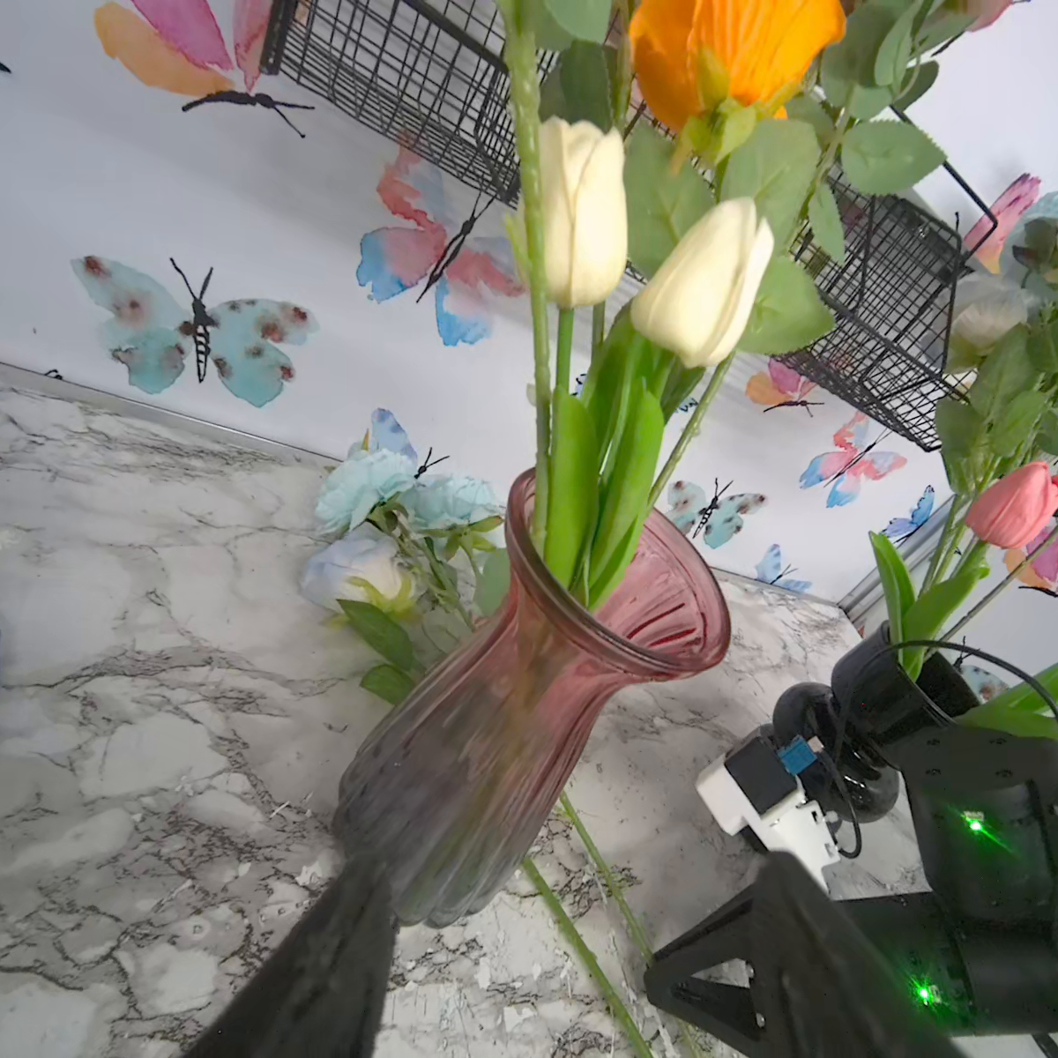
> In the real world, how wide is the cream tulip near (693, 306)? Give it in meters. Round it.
0.03 m
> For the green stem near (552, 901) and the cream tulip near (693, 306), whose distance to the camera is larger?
Probably the green stem.
